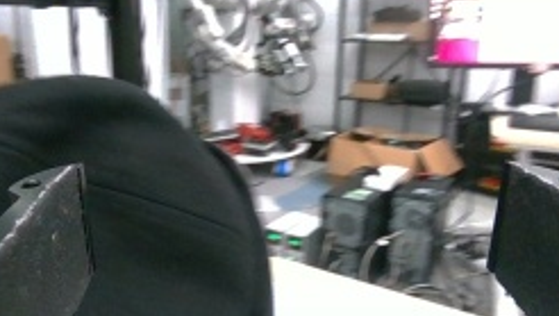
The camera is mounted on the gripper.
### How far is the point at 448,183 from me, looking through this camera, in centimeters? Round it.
196 centimeters

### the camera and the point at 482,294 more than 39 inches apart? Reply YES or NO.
YES

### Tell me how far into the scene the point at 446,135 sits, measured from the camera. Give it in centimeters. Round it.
308 centimeters

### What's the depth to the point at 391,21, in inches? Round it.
130 inches

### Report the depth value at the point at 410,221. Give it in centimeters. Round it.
181 centimeters

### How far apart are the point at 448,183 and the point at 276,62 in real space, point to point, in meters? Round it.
1.55 meters

